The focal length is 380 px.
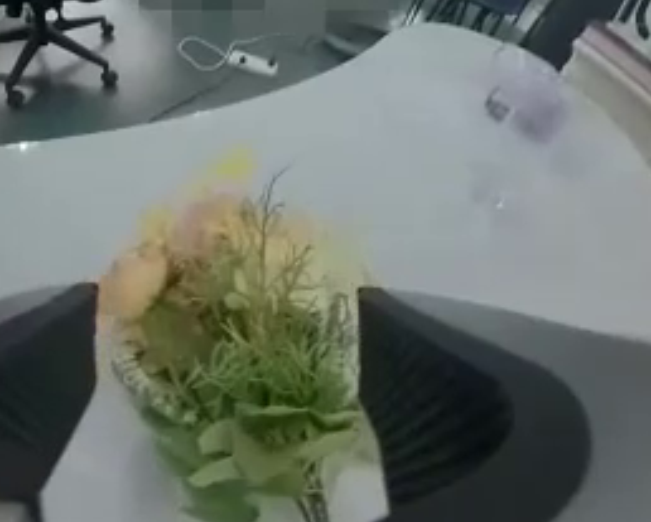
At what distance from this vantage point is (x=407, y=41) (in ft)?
1.715

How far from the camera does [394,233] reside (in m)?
0.326

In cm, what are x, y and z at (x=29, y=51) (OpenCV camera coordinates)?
(-105.4, -67.8, 93.7)

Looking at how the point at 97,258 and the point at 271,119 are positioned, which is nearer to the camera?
the point at 97,258

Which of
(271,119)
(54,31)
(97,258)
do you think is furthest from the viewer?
(54,31)

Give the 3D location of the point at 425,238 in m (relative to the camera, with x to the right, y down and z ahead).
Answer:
(0.083, -0.016, 0.337)

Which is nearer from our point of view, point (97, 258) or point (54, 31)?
point (97, 258)

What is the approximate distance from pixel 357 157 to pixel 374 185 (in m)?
0.032

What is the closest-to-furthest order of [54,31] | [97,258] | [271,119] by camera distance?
[97,258]
[271,119]
[54,31]

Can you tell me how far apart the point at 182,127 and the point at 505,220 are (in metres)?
0.319

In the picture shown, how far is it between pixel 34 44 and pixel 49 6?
0.767 feet

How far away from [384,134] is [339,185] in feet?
0.317

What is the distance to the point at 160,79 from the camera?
52.88 inches

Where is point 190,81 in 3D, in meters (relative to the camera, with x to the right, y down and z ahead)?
(-0.554, -0.732, 1.405)

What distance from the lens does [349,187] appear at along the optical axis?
1.094 feet

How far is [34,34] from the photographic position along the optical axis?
94.2 centimetres

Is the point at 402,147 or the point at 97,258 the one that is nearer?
the point at 97,258

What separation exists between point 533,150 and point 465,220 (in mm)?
206

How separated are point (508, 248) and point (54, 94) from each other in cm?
147.3

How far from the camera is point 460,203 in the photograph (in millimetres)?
374

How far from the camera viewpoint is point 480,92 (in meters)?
0.513

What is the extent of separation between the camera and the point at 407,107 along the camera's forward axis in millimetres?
426

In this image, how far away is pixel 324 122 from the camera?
1.190 feet
